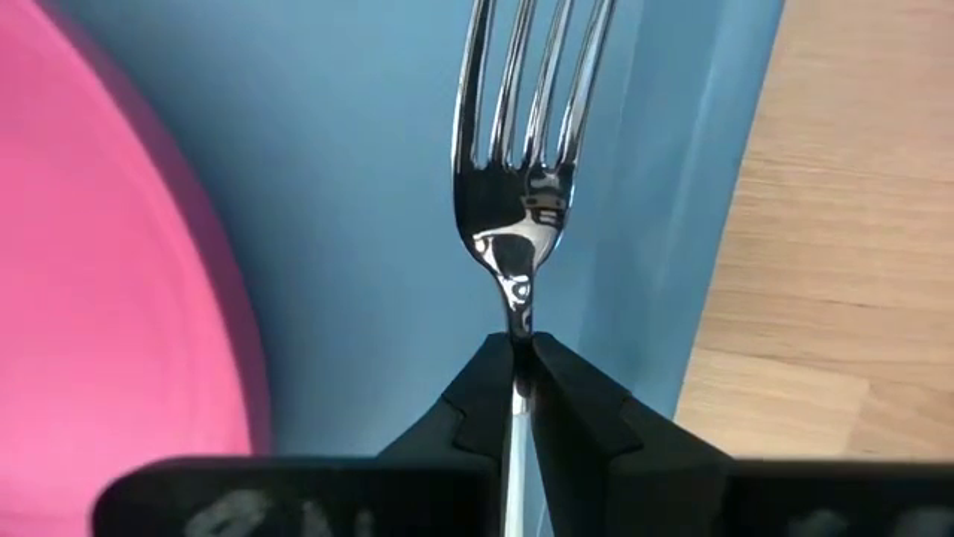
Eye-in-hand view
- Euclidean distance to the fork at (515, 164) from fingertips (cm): 4
